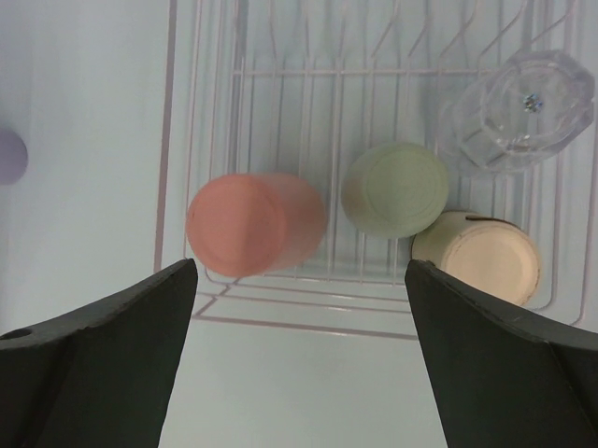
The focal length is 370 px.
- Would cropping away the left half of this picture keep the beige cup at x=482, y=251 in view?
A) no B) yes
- B
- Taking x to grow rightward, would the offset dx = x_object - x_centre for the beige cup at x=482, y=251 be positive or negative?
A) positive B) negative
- A
